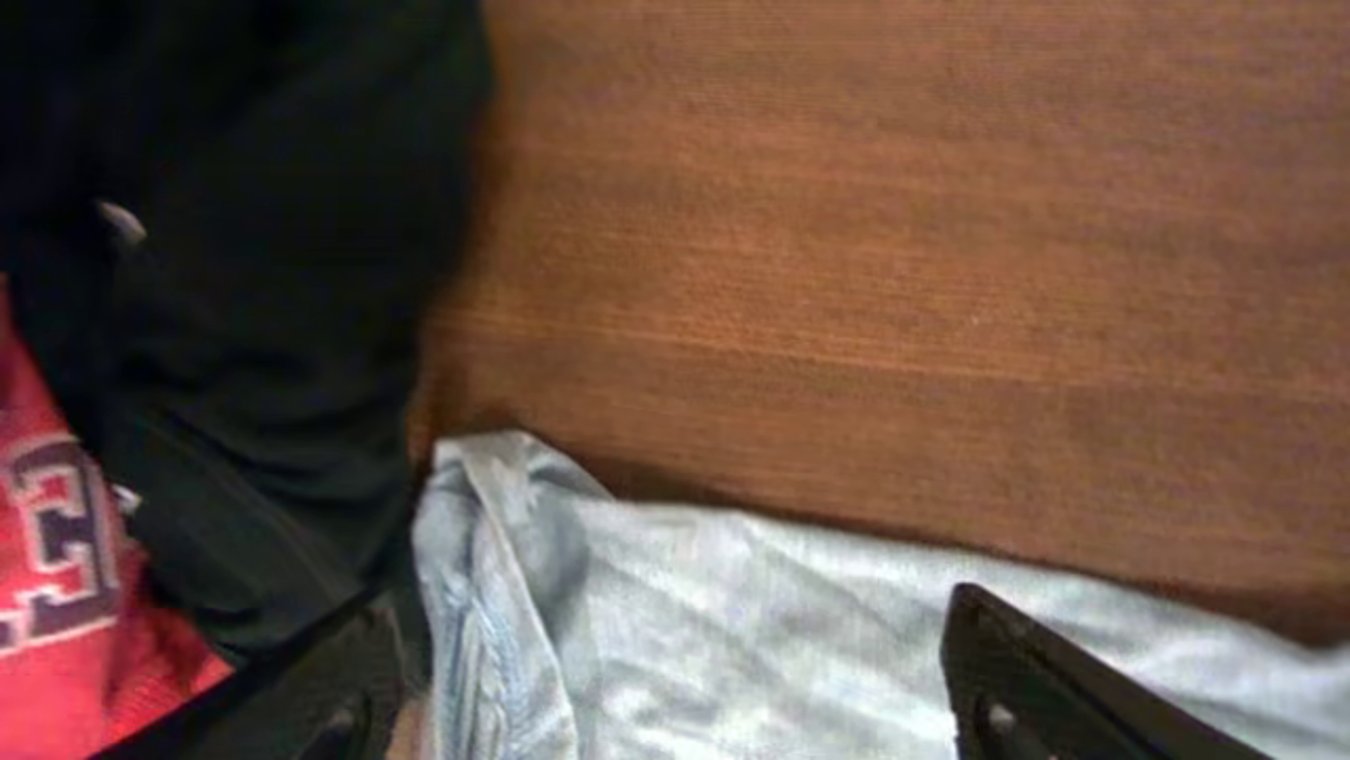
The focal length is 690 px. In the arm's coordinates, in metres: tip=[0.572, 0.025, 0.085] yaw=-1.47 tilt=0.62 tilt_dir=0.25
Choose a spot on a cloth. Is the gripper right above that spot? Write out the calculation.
Cloth: pixel (659, 630)
Going straight down, the gripper lands at: (705, 560)
Offset right in the picture ≈ -0.012 m
Offset up in the picture ≈ -0.018 m
Picture right, in the arm's axes = (cos(yaw), sin(yaw)) = (cos(-1.47), sin(-1.47)) = (0.101, -0.995)
Picture up, in the arm's axes = (-sin(yaw), cos(yaw)) = (0.995, 0.101)
Move = offset right * picture right + offset up * picture up = -0.012 * (0.101, -0.995) + (-0.018) * (0.995, 0.101) = (-0.019, 0.010) m
New position = tip + move = (0.572, 0.025) + (-0.019, 0.010) = (0.553, 0.035) m
Length of the move = sqrt((-0.019)^2 + 0.010^2) = 0.021 m
Lined up (within 0.02 m)? 0.021 >= 0.02, so no
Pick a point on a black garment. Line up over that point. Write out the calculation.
Black garment: pixel (268, 119)
Going straight down, the gripper lands at: (705, 560)
Offset right in the picture ≈ -0.105 m
Offset up in the picture ≈ 0.106 m
Picture right, in the arm's axes = (cos(yaw), sin(yaw)) = (cos(-1.47), sin(-1.47)) = (0.101, -0.995)
Picture up, in the arm's axes = (-sin(yaw), cos(yaw)) = (0.995, 0.101)
Move = offset right * picture right + offset up * picture up = -0.105 * (0.101, -0.995) + 0.106 * (0.995, 0.101) = (0.095, 0.115) m
New position = tip + move = (0.572, 0.025) + (0.095, 0.115) = (0.667, 0.140) m
Length of the move = sqrt(0.095^2 + 0.115^2) = 0.149 m
Lined up before moving (within 0.02 m)? 0.149 >= 0.02, so no
